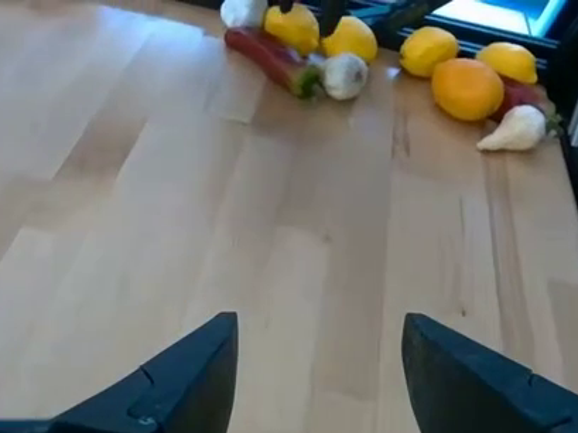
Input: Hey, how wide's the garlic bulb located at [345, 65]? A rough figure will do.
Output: 0.04 metres
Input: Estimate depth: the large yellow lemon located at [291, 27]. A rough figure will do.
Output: 0.49 metres
